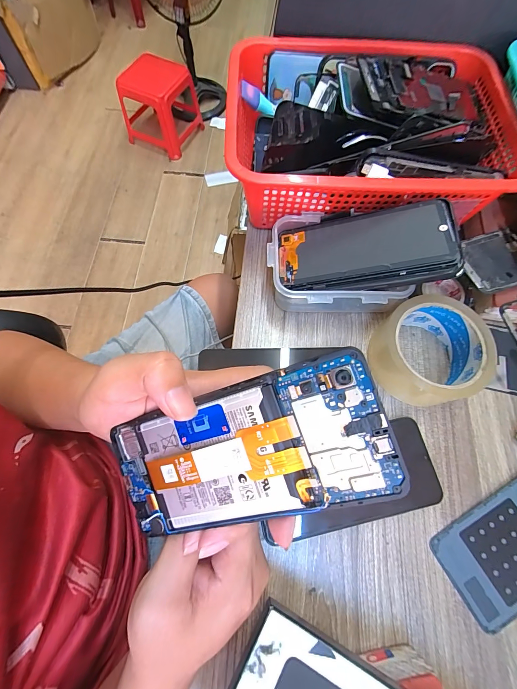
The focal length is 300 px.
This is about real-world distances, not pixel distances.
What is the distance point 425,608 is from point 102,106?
2.097 meters

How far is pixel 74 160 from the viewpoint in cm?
140.9

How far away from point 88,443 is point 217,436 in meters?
0.270

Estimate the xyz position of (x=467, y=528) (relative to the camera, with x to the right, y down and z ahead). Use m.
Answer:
(0.182, 0.160, 0.261)

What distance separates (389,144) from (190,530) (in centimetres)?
33.9

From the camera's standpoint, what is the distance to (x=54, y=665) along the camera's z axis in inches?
9.69

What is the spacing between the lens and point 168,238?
1.278 metres

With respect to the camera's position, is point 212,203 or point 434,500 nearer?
point 434,500

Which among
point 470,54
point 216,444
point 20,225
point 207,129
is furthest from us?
point 207,129

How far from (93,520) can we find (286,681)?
0.703ft

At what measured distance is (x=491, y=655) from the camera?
23.4 centimetres

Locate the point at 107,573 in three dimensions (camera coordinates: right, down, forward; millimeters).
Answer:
(-149, 228, 298)

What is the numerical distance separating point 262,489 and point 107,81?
205.9 cm

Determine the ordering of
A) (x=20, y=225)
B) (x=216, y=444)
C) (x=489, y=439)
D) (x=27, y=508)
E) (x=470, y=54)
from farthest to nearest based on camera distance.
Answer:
(x=20, y=225)
(x=470, y=54)
(x=489, y=439)
(x=27, y=508)
(x=216, y=444)

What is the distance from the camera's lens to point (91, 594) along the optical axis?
10.58 inches

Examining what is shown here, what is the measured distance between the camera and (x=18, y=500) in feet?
0.768

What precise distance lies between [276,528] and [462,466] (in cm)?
21.8

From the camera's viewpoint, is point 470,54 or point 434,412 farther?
point 470,54

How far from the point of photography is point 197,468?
16.9cm

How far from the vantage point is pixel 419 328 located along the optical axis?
0.327m

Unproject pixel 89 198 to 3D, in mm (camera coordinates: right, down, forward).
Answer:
(-731, -631, 1298)

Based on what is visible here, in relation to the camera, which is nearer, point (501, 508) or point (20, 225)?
point (501, 508)

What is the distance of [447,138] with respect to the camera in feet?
0.859
